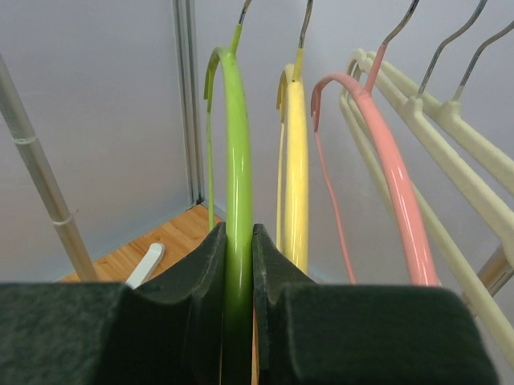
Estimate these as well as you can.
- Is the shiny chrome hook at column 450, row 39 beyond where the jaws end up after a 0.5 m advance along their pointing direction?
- No
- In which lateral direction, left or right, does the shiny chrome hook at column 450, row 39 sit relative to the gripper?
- Right
